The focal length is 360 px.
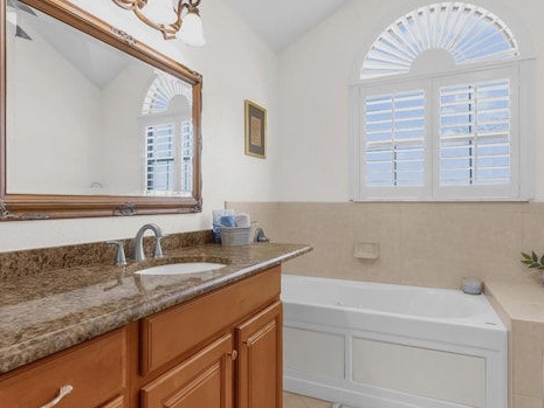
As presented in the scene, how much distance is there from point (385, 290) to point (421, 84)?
1.60 m

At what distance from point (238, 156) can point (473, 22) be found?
1.98 m

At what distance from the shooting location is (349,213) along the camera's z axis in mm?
2993

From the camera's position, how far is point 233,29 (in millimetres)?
2485

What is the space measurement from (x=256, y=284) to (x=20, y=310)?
874 mm

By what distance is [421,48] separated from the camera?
276cm

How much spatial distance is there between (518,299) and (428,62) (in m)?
1.75

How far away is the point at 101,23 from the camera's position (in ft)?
4.65

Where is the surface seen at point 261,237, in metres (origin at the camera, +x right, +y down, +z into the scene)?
(-0.07, 0.23, 2.39)

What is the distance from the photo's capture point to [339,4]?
9.71 ft

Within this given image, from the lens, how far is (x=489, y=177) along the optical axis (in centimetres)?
260

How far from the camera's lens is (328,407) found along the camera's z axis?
218cm

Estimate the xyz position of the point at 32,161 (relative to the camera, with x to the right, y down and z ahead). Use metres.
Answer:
(-0.81, -0.14, 1.17)

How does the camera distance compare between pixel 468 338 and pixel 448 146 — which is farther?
pixel 448 146

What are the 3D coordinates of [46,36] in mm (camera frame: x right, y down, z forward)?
(-795, -588, 1220)

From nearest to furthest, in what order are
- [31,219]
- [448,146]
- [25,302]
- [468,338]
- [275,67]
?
[25,302] < [31,219] < [468,338] < [448,146] < [275,67]

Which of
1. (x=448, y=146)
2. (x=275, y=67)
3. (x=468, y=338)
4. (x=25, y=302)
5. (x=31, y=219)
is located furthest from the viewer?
(x=275, y=67)

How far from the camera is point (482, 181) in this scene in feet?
8.58

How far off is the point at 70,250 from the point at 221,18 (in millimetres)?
1803

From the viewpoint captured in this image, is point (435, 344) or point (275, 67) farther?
point (275, 67)

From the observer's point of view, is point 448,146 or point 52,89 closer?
point 52,89

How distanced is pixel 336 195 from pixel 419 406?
1.59 metres

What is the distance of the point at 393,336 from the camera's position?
82.9 inches
